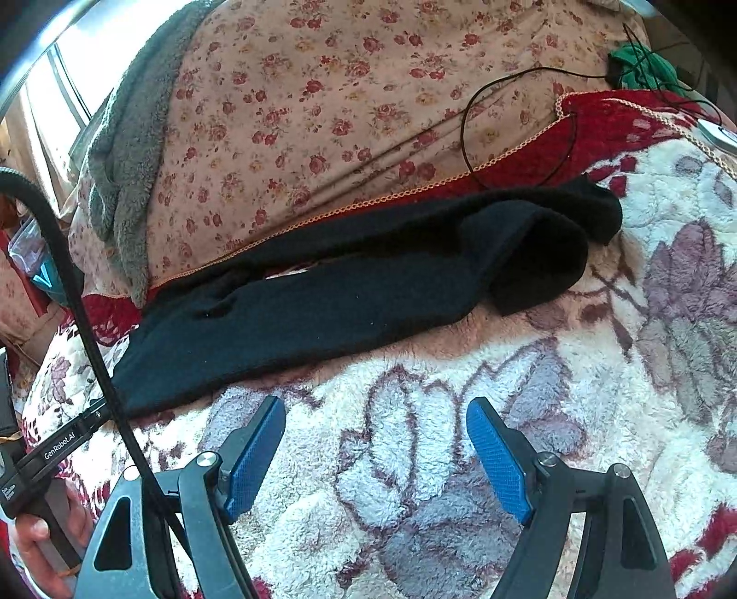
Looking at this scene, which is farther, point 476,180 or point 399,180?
point 399,180

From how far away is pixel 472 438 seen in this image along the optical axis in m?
0.104

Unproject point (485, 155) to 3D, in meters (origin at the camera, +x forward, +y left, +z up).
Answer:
(0.293, -0.145, 0.217)

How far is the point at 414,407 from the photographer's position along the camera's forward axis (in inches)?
5.97

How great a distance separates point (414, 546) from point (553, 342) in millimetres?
136

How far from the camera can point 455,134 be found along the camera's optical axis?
0.288m

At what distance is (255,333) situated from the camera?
0.716 feet

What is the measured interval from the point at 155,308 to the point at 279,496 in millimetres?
422

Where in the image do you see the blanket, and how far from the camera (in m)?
[438,438], 0.134 m

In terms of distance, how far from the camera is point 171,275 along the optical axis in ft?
1.543

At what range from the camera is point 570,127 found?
20.3 centimetres

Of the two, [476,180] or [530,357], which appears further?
[476,180]

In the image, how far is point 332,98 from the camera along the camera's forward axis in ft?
1.014

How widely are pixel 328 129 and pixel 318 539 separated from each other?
0.434m

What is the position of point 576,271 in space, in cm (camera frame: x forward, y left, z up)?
(14.8, -13.5, 3.7)

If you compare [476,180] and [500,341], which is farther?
[476,180]

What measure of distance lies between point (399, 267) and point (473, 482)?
0.531 feet

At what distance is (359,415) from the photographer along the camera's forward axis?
0.155 metres

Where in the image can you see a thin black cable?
(462,129)

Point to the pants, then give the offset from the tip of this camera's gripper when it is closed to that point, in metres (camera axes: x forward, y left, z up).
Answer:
(346, 300), offset (0.081, 0.020, 0.056)
